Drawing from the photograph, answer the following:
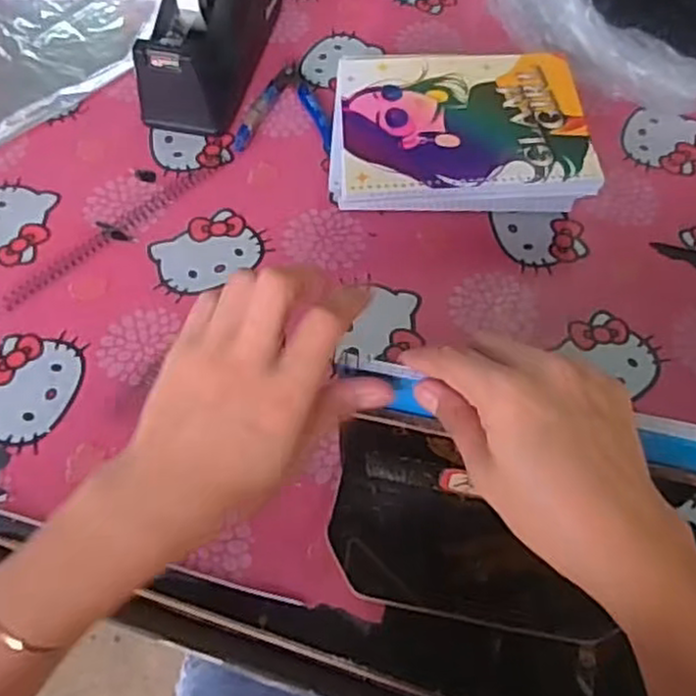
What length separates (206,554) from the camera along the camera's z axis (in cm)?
48.7

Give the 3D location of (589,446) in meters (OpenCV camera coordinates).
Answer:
(0.101, 0.040, 0.300)

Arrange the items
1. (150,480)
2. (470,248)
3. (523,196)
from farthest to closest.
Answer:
(470,248), (523,196), (150,480)

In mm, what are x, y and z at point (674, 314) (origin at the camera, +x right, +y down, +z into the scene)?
(258, -28, 546)

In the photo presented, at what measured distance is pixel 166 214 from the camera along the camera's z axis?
609mm

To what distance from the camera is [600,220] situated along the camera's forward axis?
1.927 feet

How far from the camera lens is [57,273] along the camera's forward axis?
0.586 meters

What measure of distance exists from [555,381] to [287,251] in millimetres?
323

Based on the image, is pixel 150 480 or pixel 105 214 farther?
pixel 105 214

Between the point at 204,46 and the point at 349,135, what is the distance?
0.159 meters

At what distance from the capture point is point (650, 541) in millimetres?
294

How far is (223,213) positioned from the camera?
609mm

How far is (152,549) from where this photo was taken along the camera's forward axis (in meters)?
0.333

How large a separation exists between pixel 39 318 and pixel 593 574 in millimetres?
445

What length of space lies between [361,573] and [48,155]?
449mm

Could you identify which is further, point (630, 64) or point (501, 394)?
point (630, 64)

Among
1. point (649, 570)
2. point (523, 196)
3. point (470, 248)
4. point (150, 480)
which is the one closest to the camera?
point (649, 570)

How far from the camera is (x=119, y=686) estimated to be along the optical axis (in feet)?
4.189

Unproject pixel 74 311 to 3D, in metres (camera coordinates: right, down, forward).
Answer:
(-0.209, -0.032, 0.569)

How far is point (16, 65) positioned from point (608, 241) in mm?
603

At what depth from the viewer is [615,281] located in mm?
562

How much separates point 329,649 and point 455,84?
0.426m

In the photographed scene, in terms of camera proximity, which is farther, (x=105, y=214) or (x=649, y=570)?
(x=105, y=214)
